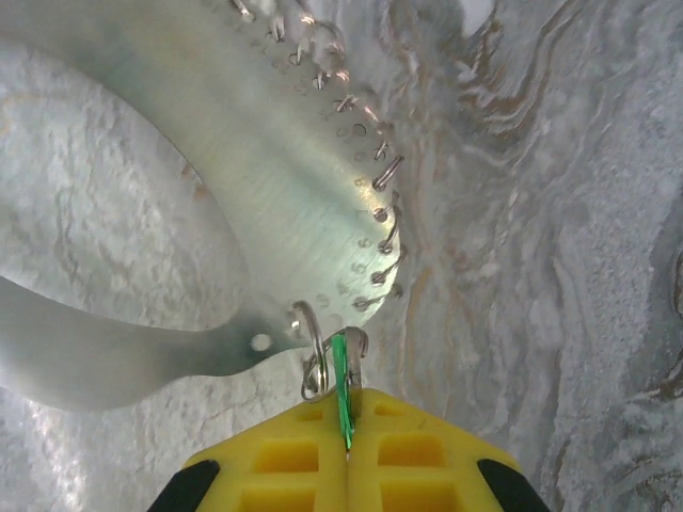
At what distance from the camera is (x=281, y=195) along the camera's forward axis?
13.8 cm

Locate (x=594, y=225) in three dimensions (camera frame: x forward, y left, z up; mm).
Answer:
(184, -112, 14)

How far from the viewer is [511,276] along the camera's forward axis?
171 mm

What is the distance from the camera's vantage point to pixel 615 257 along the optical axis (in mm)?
188

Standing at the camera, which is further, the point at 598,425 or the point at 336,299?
the point at 598,425

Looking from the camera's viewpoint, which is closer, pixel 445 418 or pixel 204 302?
pixel 204 302

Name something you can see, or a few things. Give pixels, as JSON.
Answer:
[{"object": "keyring", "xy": [308, 324]}, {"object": "thin bright green key", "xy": [339, 373]}]

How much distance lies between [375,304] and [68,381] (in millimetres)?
100

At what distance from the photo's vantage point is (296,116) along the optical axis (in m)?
0.14

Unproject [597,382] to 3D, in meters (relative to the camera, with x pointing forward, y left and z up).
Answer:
(0.187, -0.115, -0.057)

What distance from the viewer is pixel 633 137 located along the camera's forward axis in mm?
189

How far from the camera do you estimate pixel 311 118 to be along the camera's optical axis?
0.448 ft

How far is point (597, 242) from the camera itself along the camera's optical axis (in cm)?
18.4

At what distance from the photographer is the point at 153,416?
13.3 centimetres

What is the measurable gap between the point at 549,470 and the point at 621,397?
0.163 ft

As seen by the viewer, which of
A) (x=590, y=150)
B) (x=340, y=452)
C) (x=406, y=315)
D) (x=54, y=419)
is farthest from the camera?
(x=590, y=150)

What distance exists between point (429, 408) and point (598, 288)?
95 mm

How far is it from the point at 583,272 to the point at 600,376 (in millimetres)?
49
